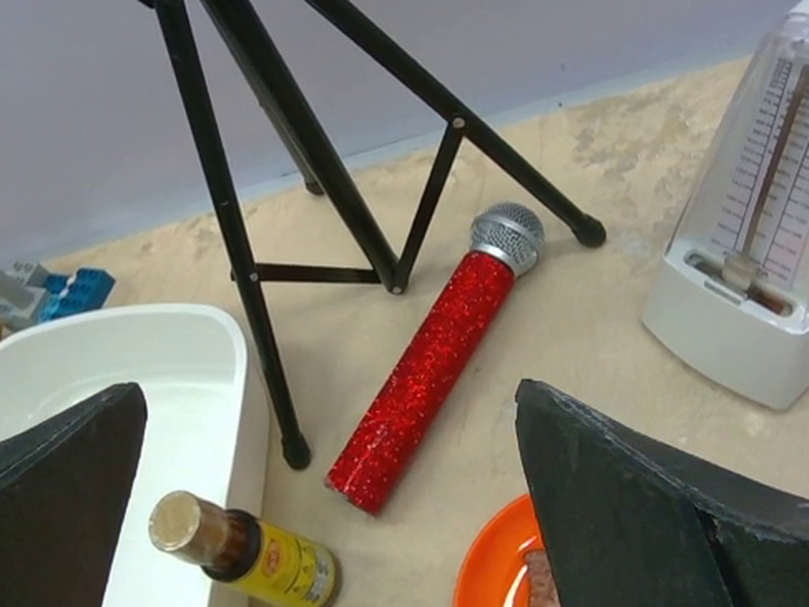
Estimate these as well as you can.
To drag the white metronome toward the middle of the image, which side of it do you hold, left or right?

Left

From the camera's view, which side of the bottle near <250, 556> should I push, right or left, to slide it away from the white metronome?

Right

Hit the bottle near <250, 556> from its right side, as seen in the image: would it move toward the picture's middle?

No

